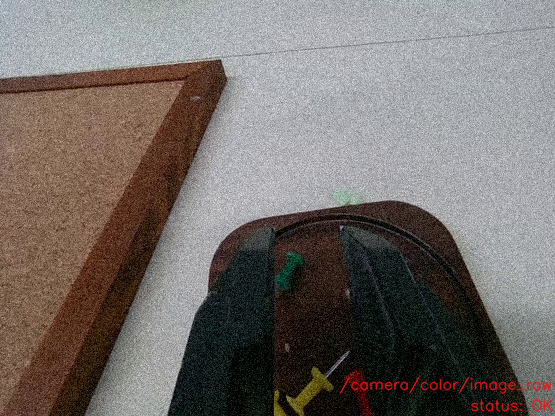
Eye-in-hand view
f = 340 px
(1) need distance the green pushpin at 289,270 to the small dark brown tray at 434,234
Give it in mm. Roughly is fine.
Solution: roughly 56 millimeters
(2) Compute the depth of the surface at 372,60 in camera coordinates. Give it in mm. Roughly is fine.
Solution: roughly 224 millimeters
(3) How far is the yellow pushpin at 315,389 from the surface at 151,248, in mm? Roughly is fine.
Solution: roughly 91 millimeters
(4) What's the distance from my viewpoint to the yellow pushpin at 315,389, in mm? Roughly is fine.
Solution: roughly 104 millimeters
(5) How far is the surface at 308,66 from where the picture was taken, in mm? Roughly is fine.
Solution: roughly 231 millimeters
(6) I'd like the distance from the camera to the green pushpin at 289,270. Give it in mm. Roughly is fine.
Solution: roughly 127 millimeters
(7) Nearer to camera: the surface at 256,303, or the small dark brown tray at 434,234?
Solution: the surface at 256,303
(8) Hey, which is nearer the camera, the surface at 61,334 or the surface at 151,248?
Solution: the surface at 61,334
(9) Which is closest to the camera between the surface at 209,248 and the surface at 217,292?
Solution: the surface at 217,292
